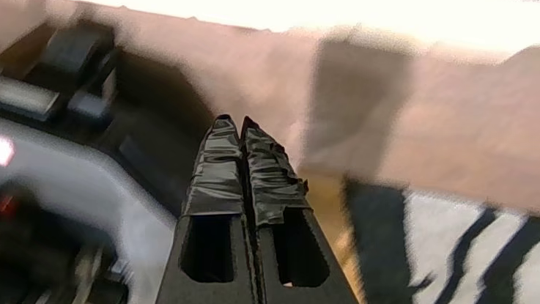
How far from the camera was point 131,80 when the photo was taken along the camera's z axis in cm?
64.1

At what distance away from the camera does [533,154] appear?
2.031 feet

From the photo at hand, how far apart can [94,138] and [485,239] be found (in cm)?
55.3

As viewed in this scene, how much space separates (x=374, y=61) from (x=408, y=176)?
174 mm

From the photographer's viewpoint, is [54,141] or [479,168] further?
[479,168]

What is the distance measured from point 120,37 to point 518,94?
0.480 m

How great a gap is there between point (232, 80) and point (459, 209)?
0.351 metres

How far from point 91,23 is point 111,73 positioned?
3.91 inches

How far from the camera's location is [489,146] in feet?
2.040

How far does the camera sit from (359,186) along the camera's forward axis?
686 mm

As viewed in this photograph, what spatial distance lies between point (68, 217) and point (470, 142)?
480 millimetres

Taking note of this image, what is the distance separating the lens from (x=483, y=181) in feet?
2.136

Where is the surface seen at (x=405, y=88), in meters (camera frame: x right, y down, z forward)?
(0.156, -0.074, 0.592)

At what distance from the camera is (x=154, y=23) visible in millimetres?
591

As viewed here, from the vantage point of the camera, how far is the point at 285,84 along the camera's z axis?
61.1cm

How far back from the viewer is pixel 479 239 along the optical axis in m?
0.708

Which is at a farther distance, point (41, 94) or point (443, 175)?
point (443, 175)

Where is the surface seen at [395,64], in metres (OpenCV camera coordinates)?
(0.141, -0.101, 0.577)

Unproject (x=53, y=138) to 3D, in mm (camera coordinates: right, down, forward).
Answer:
(-198, -12, 411)

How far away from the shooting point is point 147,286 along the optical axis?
498 mm
